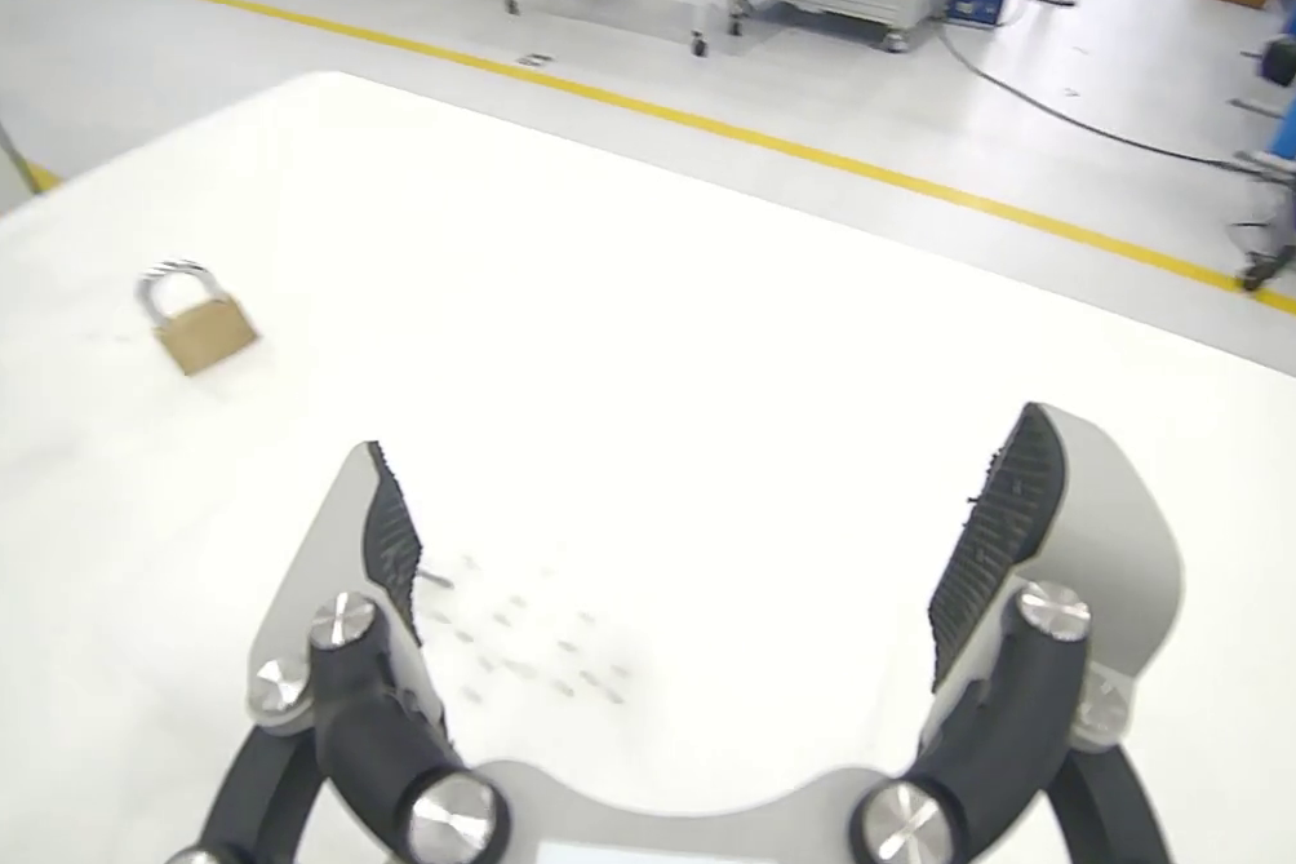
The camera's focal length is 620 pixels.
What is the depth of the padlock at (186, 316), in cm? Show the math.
Actual span ≈ 4.4 cm
Endpoints: (155, 338), (224, 290)
Span in the image = sqrt((224 - 155)^2 + (338 - 290)^2) = 84 px
Depth = focal length * actual span / span in the image = 620 * 4.4 / 84 = 32.5 cm
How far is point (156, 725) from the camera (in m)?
0.224
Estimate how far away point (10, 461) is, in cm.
30.3
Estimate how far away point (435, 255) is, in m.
0.420
